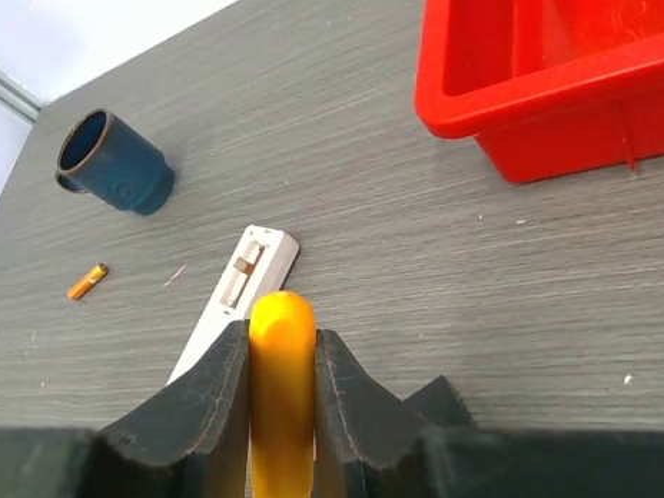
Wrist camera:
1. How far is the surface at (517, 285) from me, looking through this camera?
Along the camera's viewing axis, the surface at (517, 285) is 0.269 m out.
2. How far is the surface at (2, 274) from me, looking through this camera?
The depth of the surface at (2, 274) is 0.604 m.
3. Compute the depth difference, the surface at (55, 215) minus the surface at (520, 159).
The distance from the camera to the surface at (55, 215) exceeds that to the surface at (520, 159) by 0.325 m.
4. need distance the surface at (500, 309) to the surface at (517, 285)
Measured point to point, the surface at (500, 309) and the surface at (517, 285) are 0.014 m apart.
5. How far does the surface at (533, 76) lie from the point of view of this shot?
The depth of the surface at (533, 76) is 0.221 m.
